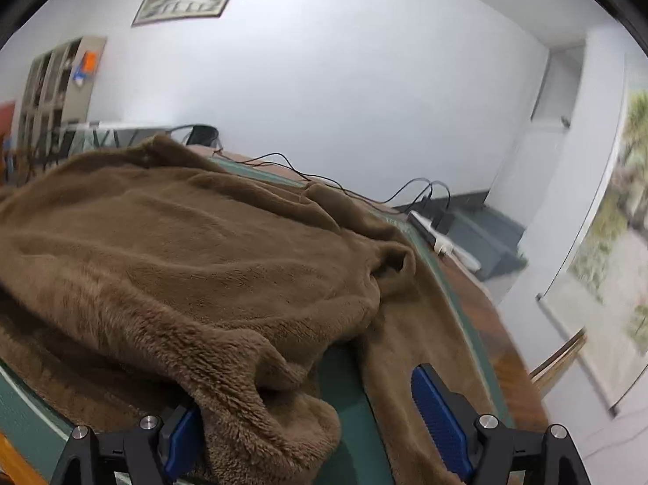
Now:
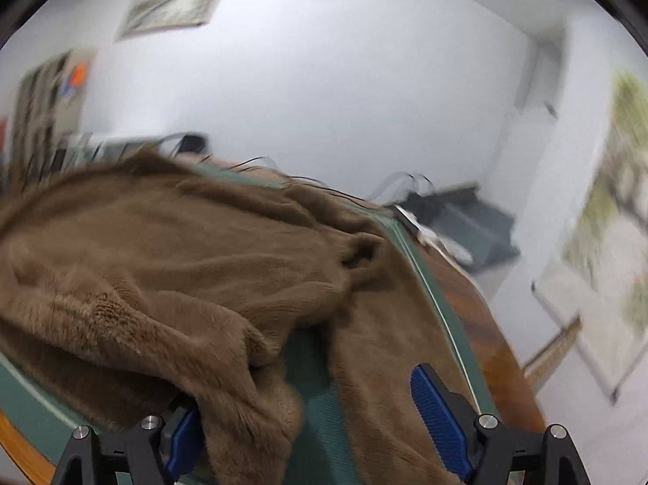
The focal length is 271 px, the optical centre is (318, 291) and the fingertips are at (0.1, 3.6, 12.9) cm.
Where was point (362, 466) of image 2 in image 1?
out of view
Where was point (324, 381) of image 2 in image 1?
[363, 403]
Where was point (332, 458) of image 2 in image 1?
[369, 484]
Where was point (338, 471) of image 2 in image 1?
out of view
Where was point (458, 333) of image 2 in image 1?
[478, 347]
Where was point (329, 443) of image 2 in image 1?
[367, 468]
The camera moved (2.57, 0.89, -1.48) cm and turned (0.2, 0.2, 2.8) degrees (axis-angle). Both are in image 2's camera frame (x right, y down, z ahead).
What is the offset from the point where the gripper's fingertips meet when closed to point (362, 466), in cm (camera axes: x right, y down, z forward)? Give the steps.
In image 1: out of view, so can't triangulate
Estimated depth: about 14.4 cm
Right of the camera: about 2.8 cm
Down from the camera: about 11.2 cm
Offset = (right, down, depth) - fingertips = (2.8, 11.2, 14.4) - (0.1, 3.6, 12.9) = (2.7, 7.6, 1.5) cm
Between the fingers? no
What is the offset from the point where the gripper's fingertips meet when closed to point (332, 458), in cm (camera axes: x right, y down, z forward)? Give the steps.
In image 1: (369, 484)
Lens distortion: too large to triangulate
Estimated depth: about 14.5 cm
Right of the camera: about 0.8 cm
Down from the camera: about 10.4 cm
Offset = (right, down, depth) - fingertips = (0.8, 10.4, 14.5) - (0.1, 3.6, 12.9) = (0.7, 6.8, 1.6) cm
Between the fingers? no
